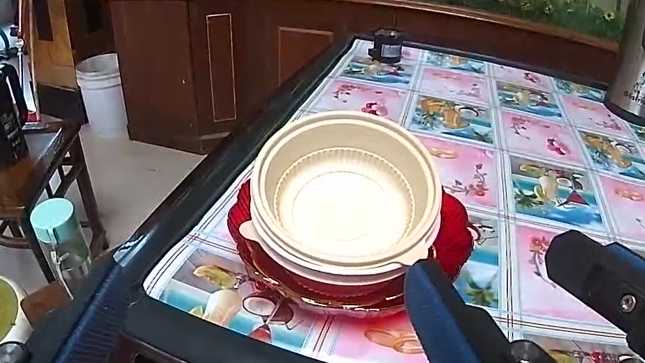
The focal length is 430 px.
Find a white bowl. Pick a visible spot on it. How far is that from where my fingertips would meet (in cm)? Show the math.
Where the fingertips would meet: pixel (264, 261), depth ≈ 13.1 cm
White bowl: pixel (347, 191), depth ≈ 35.3 cm
Forward = object depth - fingertip depth = 35.3 - 13.1 = 22.2 cm
Right of the fingertips ≈ 6.9 cm
Down from the fingertips ≈ 0.0 cm
Total distance = sqrt(forward^2 + right^2 + down^2) = sqrt(22.2^2 + 6.9^2 + 0.0^2) = 23.2 cm
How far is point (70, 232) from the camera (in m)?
0.510
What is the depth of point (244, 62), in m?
1.792
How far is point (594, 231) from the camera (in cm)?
36.4
